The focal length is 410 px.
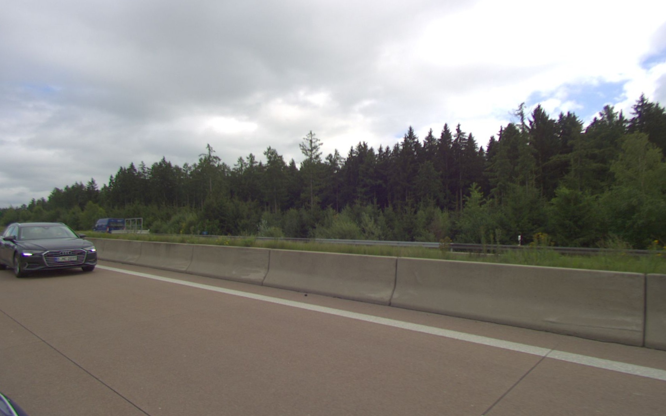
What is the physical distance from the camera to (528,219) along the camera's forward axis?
38460 millimetres

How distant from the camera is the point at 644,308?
4709 millimetres

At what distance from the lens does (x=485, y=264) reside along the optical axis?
600 centimetres

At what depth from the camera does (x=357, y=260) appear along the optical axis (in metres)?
7.61

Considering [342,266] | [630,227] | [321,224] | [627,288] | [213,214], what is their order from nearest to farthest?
[627,288], [342,266], [630,227], [321,224], [213,214]

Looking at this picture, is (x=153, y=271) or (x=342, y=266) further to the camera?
(x=153, y=271)

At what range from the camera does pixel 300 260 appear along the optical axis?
8661 mm

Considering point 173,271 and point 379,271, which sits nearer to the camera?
point 379,271

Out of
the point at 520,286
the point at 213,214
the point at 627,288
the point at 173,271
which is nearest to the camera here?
the point at 627,288

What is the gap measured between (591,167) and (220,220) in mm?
63687

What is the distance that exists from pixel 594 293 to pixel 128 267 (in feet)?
44.2

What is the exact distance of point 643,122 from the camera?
2983 inches

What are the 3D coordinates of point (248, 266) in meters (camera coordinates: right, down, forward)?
(-2.05, 1.37, 9.82)

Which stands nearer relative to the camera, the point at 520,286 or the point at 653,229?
the point at 520,286

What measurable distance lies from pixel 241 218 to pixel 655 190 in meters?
62.0

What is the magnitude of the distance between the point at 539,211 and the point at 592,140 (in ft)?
141

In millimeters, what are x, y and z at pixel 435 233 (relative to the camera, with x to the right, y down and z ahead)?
(11525, 2800, 45599)

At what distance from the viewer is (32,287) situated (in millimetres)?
9811

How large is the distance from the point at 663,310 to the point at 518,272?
1.62m

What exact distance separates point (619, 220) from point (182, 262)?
111ft

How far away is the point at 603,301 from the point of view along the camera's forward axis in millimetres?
4942

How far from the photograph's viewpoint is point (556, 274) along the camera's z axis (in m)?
5.34

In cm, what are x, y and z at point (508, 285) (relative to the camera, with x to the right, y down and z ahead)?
(250, 107, 574)
